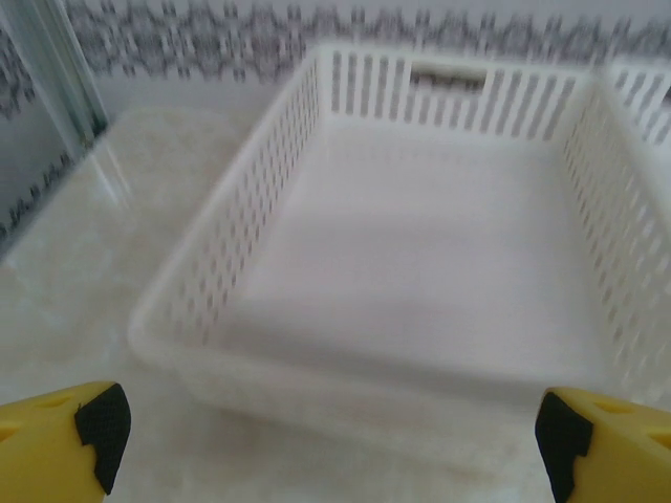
At what distance from the camera does the surface at (86, 428) appear? (in metres) -> Approx. 0.081 metres
Relative to the camera, is the surface at (168, 89) farther off than the surface at (373, 270)? Reply YES or NO. -> YES
Estimate the camera's range to the surface at (114, 431). (in metres) -> Approx. 0.091 metres
